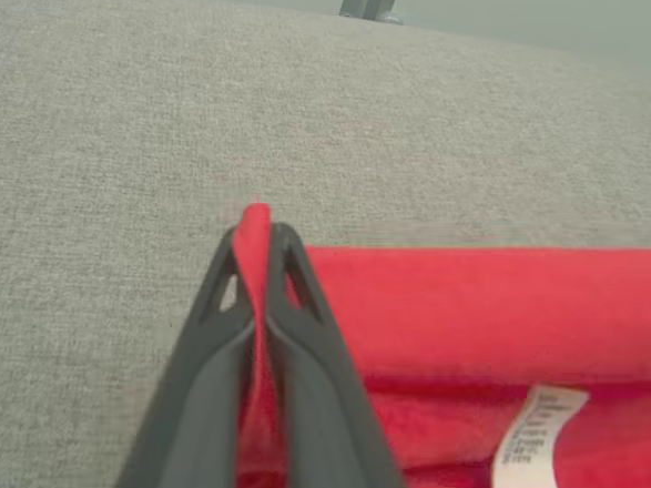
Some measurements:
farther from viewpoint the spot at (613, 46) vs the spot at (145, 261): The spot at (613, 46).
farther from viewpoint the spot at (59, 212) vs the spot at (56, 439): The spot at (59, 212).
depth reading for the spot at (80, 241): 16.1 cm.
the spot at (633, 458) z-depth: 17.2 cm.
